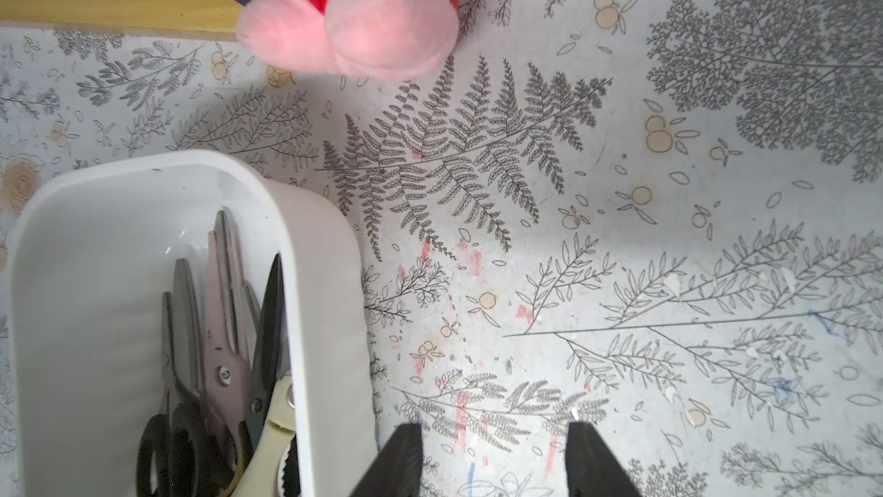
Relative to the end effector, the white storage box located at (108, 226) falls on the left.
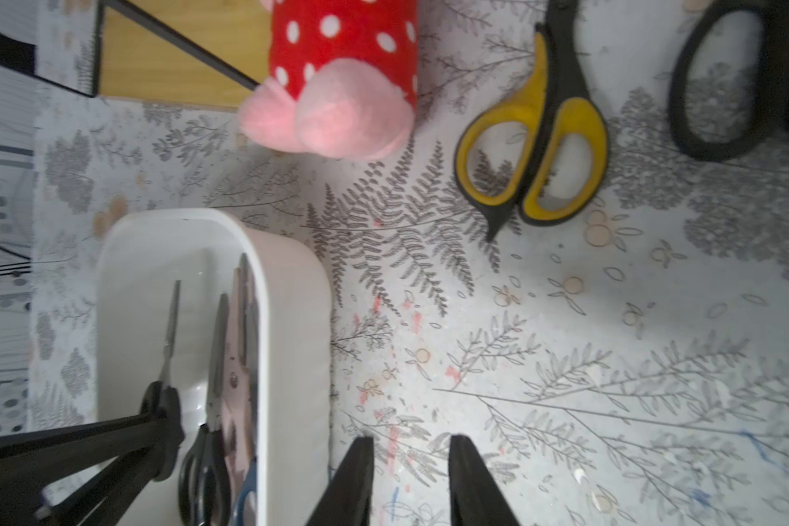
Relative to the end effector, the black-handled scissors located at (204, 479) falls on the left.
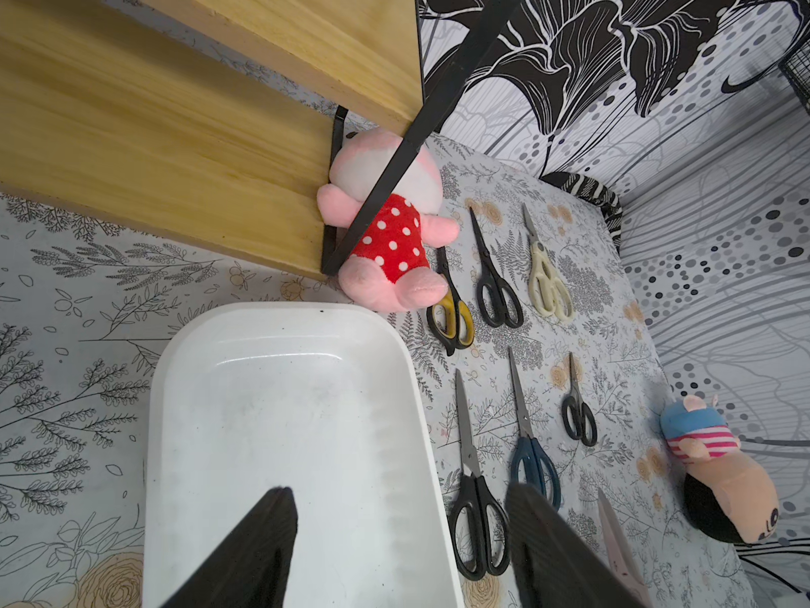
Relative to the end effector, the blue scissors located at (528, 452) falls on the right.
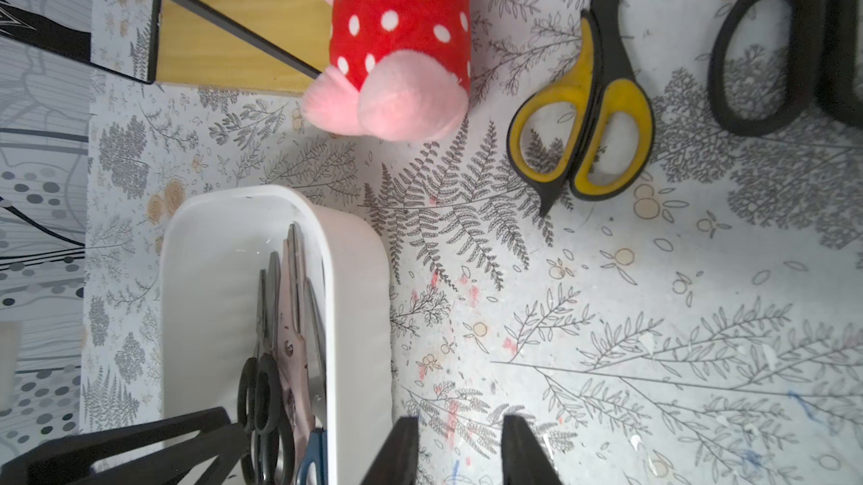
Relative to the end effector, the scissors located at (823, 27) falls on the right.
